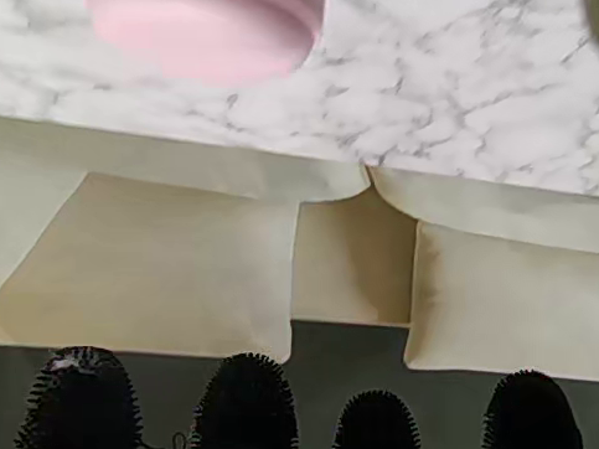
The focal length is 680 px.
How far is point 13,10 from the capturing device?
30.0 centimetres

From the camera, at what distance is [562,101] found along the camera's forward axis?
0.330 m

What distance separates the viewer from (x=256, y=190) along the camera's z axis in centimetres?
61.7

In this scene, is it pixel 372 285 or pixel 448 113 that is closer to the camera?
pixel 448 113

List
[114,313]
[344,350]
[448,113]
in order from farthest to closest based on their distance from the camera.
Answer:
[344,350]
[114,313]
[448,113]

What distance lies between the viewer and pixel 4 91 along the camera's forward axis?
41.9 cm

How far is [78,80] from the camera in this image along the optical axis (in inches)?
15.07

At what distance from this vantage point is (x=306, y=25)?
18.0 centimetres

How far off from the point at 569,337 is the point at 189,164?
43.9 centimetres

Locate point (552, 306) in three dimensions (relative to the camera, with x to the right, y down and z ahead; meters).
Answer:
(0.275, 0.090, 0.704)

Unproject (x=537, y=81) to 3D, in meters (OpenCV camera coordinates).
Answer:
(0.111, -0.066, 0.307)

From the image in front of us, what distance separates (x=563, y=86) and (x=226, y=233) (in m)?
0.366

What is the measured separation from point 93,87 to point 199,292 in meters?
0.249

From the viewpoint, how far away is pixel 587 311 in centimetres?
70.8

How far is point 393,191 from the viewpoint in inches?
25.74

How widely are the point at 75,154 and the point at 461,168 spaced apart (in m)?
0.305

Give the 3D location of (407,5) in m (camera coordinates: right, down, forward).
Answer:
(0.040, -0.080, 0.250)

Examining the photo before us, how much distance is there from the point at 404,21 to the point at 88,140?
1.200ft

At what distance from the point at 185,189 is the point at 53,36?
0.944 ft

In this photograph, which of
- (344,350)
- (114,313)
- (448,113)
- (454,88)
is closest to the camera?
(454,88)

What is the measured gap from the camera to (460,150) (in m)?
0.445

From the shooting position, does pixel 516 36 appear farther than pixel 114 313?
No

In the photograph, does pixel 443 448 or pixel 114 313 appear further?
pixel 443 448
